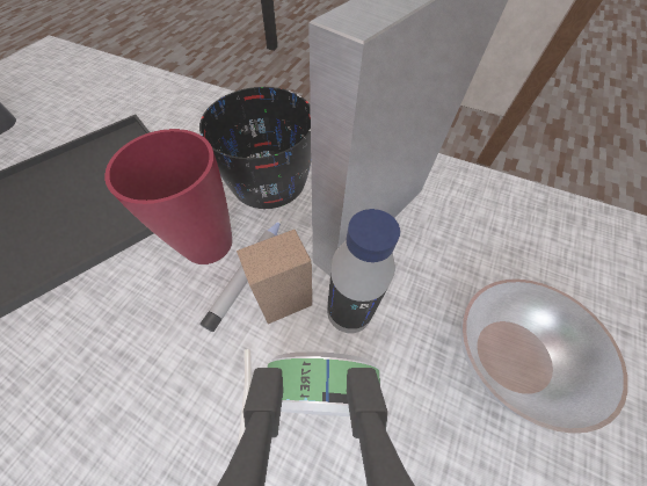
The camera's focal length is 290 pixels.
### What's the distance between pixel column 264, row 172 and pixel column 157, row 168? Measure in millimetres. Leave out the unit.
102

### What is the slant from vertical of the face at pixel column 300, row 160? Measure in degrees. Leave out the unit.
4

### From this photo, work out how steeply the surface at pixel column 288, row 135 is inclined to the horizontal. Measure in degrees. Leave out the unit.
80

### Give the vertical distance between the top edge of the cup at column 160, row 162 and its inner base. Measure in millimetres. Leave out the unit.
111

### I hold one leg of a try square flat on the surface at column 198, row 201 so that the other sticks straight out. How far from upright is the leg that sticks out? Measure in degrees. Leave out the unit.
87

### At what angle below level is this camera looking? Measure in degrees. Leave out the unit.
57

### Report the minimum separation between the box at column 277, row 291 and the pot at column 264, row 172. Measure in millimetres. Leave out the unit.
93

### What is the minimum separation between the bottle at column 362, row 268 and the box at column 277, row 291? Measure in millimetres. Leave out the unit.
15

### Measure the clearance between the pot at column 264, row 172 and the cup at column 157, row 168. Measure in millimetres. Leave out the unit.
16

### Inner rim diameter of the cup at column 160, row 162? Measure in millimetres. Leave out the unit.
79

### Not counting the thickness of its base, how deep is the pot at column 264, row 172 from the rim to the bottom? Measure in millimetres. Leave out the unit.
80

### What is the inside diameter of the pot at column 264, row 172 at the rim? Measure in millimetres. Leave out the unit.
118

